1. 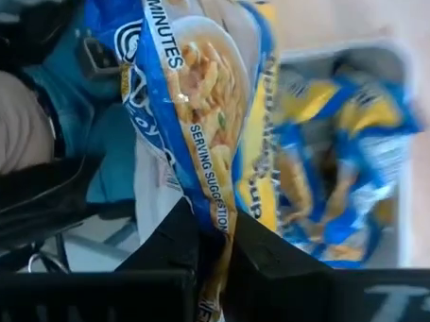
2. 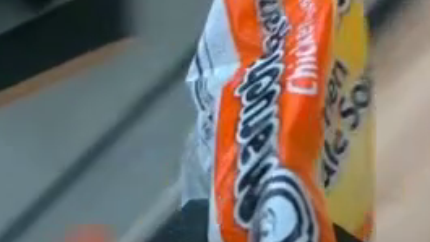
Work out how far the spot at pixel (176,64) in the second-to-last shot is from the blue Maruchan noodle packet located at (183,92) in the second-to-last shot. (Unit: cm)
It's about 0.7 cm.

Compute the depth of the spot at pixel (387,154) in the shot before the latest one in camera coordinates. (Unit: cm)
I'd say 19.5 cm.

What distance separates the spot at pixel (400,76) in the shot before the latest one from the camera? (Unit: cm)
Roughly 22.1 cm from the viewpoint.

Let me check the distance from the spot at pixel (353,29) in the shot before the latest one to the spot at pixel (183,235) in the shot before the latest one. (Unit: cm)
I'd say 28.8 cm.

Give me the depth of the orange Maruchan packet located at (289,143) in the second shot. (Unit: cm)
Close to 8.1 cm.

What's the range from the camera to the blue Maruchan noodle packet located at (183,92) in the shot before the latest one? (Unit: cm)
It's about 7.0 cm away.

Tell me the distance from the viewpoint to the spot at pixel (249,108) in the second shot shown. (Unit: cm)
Maybe 9.2 cm.

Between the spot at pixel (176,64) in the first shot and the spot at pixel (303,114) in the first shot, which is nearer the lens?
The spot at pixel (176,64) in the first shot, by the look of it.

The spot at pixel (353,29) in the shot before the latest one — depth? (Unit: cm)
About 29.0 cm.

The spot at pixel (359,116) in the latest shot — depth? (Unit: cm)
Its depth is about 11.1 cm.

